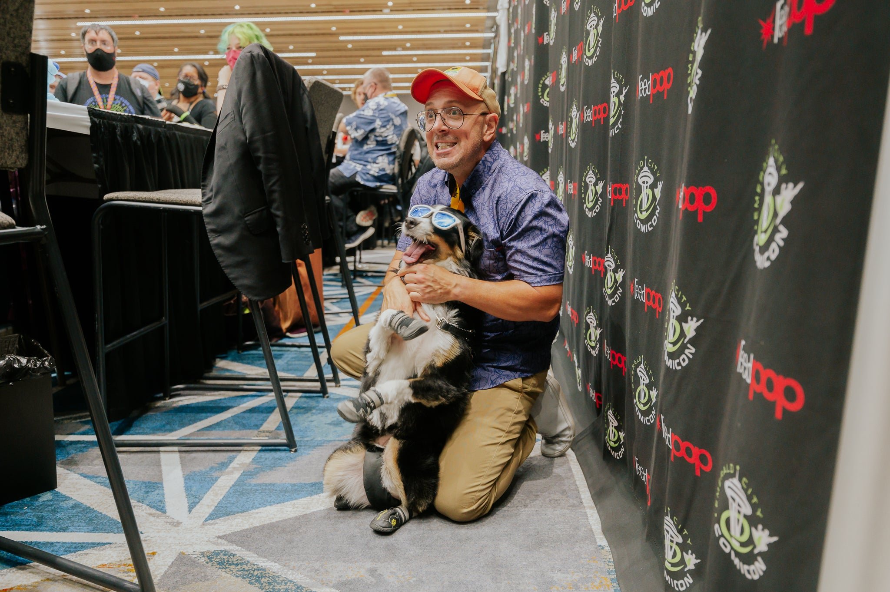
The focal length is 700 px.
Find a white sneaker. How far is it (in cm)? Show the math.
Position in the image: (553, 419)
Endpoints: (548, 372), (557, 456)
Apparent span = √((557 − 548)² + (456 − 372)²) = 84 px
True span ≈ 25.1 cm
Distance = focal length × true span ÷ apparent span = 700 × 25.1 ÷ 84 = 209.2 cm
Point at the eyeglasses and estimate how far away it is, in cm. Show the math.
Position in the image: (446, 116)
Endpoints: (417, 121), (489, 114)
Apparent span = √((489 − 417)² + (121 − 114)²) = 72 px
True span ≈ 19.2 cm
Distance = focal length × true span ÷ apparent span = 700 × 19.2 ÷ 72 = 186.7 cm
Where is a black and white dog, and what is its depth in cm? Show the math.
Position in the image: (410, 384)
Endpoints: (372, 528), (457, 211)
Apparent span = √((457 − 372)² + (528 − 211)²) = 328 px
True span ≈ 82.0 cm
Distance = focal length × true span ÷ apparent span = 700 × 82.0 ÷ 328 = 175.0 cm
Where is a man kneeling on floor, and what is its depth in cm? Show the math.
Position in the image: (496, 291)
Endpoints: (471, 70), (492, 504)
Apparent span = √((492 − 471)² + (504 − 70)²) = 435 px
True span ≈ 114.7 cm
Distance = focal length × true span ÷ apparent span = 700 × 114.7 ÷ 435 = 184.6 cm
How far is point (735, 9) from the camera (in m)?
1.132
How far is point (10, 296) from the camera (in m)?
2.479
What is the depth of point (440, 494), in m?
1.763
